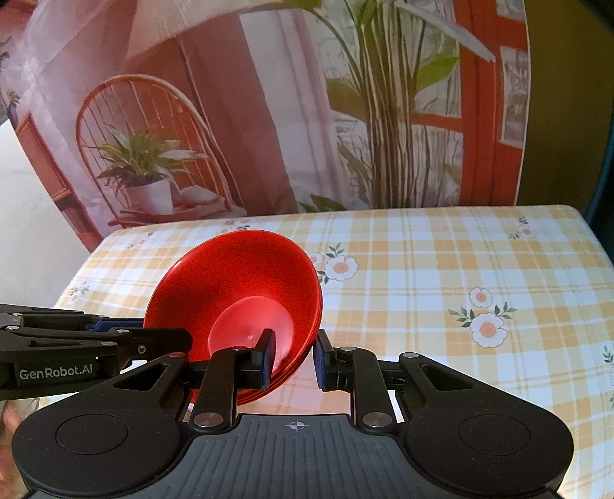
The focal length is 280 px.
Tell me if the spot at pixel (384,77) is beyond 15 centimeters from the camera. yes
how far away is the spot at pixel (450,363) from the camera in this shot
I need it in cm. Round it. The depth is 22 centimeters.
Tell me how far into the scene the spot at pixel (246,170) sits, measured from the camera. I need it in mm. Maybe 490 millimeters.
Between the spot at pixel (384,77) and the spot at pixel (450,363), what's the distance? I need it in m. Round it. Looks like 0.35 meters.
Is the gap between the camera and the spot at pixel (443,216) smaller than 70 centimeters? yes
